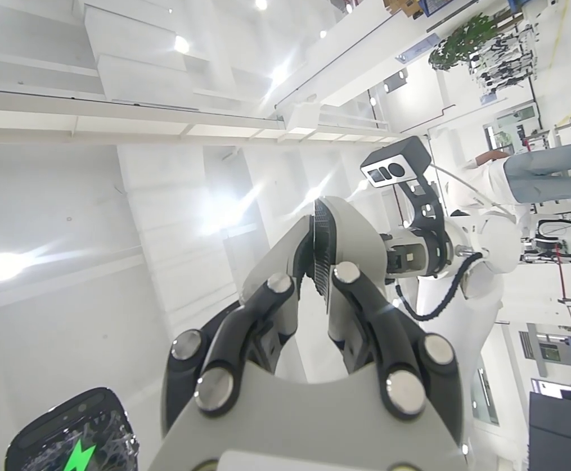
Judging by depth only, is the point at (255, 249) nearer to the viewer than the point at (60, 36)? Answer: Nope
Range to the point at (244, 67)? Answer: 16.5 ft
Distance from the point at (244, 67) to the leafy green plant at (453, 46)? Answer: 13.4 ft
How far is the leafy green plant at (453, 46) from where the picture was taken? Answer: 13.2 ft
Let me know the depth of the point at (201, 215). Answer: 17.4 ft
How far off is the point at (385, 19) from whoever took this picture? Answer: 13.6 ft
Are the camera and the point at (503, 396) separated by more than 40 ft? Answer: Nope
